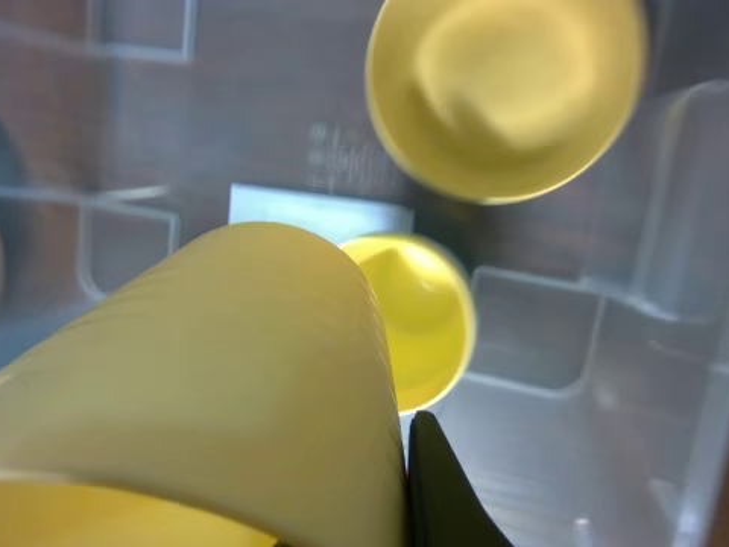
<question>Give me the range from the camera to point 20,208. Answer in inches. Just the number.</question>
<answer>14.7</answer>
<question>Give me the range from the camera to point 435,502. Answer in inches. Just the number.</question>
<answer>2.5</answer>
<question>Give me the range from the camera to point 647,477. Answer in inches. Just the number.</question>
<answer>11.4</answer>
